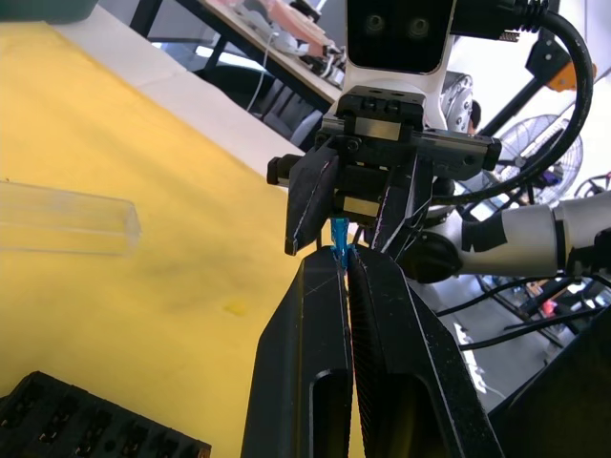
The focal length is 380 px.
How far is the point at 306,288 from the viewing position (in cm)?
7.2

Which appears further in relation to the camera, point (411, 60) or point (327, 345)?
point (411, 60)

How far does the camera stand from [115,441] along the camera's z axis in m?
0.162

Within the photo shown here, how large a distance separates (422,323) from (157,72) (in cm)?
59.9

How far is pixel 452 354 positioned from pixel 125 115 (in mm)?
423

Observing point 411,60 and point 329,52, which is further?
point 329,52

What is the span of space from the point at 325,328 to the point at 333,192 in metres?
0.101

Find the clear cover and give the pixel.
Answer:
(63, 218)

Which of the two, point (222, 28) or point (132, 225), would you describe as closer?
point (132, 225)

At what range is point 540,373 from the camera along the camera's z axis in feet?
0.963

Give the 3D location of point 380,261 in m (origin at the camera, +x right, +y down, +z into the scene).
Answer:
(0.016, 0.007, 0.082)

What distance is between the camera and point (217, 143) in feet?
1.700

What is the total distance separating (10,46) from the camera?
1.184ft

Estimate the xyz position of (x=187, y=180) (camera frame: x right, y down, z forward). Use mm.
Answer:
(-121, -49, 383)

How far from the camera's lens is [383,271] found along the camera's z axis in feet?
0.257

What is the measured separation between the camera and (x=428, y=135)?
6.13 inches

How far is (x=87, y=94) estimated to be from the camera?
14.96 inches
